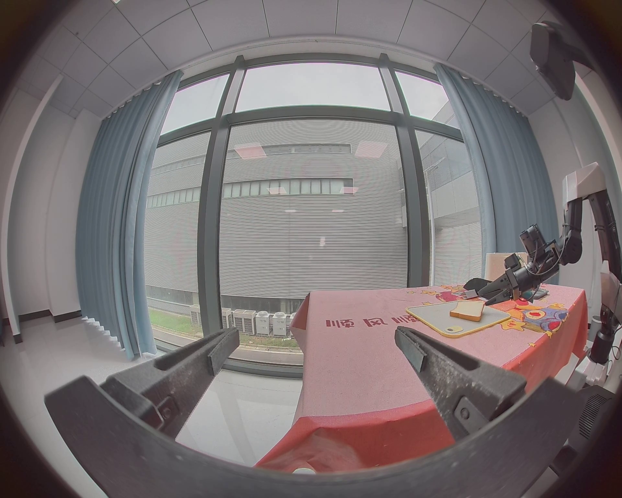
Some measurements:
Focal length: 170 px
Input: Give an estimate of the distance between the surface at [252, 372] and the surface at [180, 139]. [centimetres]
Output: Estimated: 205.3 cm.
Input: How far is the surface at [255, 142] from the surface at [355, 168]? [centimetres]
Output: Straight line: 81.3 cm.
Input: Need depth of the surface at [255, 142] from the camera. [centimetres]
Output: About 117.2 cm.
